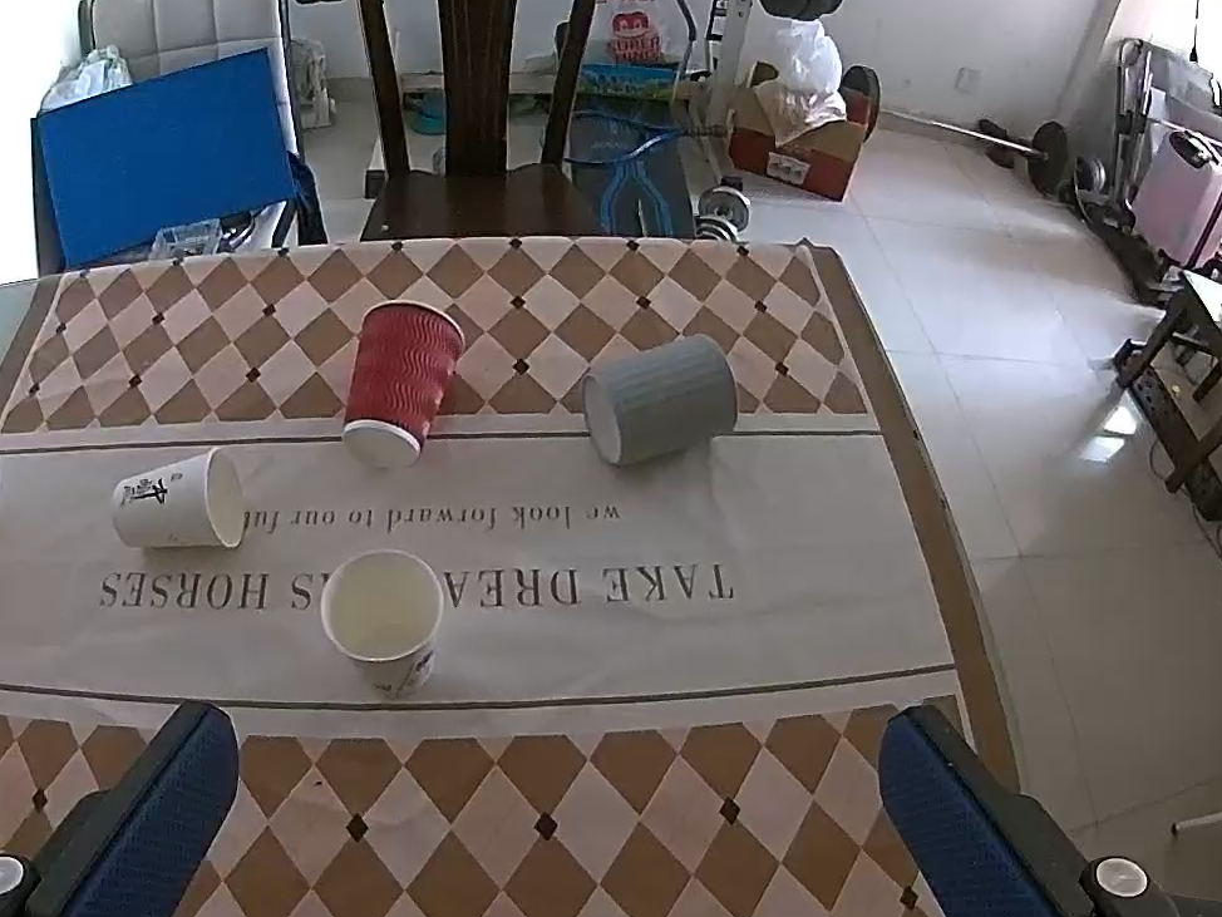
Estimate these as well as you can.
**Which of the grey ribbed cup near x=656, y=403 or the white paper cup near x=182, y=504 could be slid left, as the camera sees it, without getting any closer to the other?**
the white paper cup

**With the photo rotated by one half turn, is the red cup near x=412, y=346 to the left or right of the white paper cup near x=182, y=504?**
left

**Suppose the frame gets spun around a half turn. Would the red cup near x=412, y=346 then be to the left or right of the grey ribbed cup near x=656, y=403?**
right

